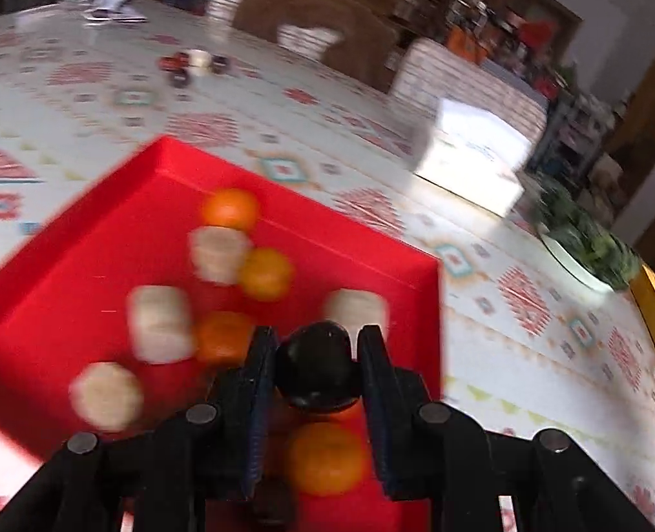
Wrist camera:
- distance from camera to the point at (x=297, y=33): 0.82m
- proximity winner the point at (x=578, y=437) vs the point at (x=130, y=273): the point at (x=130, y=273)
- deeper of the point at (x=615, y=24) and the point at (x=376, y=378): the point at (x=615, y=24)
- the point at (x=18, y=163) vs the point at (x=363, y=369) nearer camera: the point at (x=363, y=369)
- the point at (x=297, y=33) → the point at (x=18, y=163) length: 0.78m
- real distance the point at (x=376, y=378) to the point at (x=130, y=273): 0.17m
